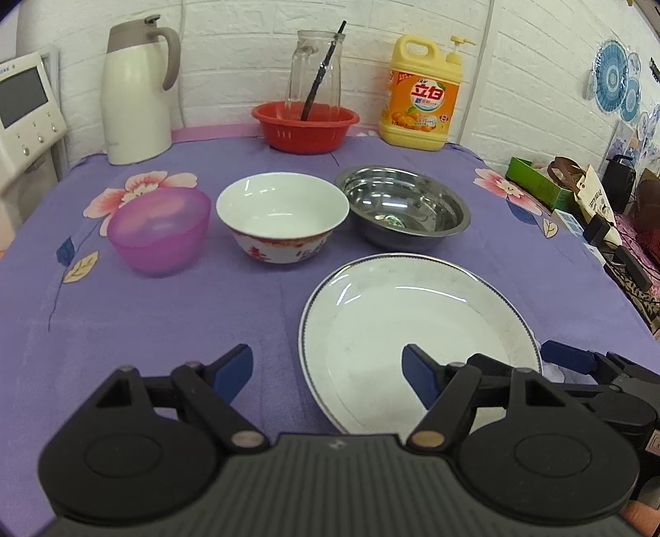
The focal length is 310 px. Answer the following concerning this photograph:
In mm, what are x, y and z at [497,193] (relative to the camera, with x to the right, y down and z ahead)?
(275, -142, 476)

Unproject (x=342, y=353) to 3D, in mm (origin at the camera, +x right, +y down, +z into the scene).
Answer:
(1, 52, 200)

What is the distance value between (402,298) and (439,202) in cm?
14.7

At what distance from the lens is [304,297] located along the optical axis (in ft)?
0.80

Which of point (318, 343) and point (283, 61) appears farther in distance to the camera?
point (283, 61)

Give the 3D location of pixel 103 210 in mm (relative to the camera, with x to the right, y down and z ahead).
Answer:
(-302, -82, 298)

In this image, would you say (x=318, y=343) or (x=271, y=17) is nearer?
(x=318, y=343)

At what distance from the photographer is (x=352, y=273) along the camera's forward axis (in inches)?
9.14

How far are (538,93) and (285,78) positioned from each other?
710 millimetres

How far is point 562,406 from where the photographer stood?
0.07 metres

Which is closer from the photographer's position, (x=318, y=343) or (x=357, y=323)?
(x=318, y=343)

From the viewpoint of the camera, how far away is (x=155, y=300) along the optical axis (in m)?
0.22

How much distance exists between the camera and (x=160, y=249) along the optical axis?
0.21 metres

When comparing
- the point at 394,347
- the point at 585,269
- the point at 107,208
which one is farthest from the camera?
the point at 585,269

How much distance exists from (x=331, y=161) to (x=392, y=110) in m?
0.19

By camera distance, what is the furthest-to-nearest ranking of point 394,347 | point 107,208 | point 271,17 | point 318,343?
point 271,17 → point 107,208 → point 394,347 → point 318,343

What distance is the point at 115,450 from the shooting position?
1.75 inches

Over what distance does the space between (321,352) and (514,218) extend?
0.38 meters

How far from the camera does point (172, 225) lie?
0.911 ft

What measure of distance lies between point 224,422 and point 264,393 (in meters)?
0.12

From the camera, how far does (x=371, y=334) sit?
21.7cm

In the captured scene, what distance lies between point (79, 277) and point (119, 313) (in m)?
0.08

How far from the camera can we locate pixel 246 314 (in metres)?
0.22
